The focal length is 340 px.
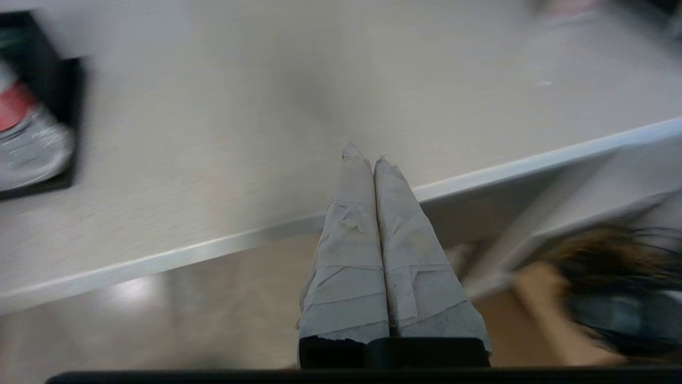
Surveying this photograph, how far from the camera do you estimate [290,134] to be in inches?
18.66

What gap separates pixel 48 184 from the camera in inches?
15.85

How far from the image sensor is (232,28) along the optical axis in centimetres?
60.0

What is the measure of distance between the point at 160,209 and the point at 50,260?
4.53 inches

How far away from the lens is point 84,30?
0.563 m

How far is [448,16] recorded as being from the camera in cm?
65.8

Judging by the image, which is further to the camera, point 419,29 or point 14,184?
point 419,29

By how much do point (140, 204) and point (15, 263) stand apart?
0.416 ft

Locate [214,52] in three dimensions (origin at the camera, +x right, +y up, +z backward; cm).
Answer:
(-21.1, 23.1, -56.2)

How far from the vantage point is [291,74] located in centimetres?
54.2

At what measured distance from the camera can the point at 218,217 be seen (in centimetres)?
39.9

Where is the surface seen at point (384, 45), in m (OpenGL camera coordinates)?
(0.073, 0.257, -0.599)

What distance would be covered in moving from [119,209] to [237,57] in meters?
0.302

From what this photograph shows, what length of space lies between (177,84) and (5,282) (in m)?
0.319

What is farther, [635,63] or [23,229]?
[635,63]

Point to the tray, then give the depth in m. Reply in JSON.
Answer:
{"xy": [74, 106], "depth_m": 0.473}

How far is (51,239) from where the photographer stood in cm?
37.2

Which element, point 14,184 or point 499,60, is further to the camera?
point 499,60
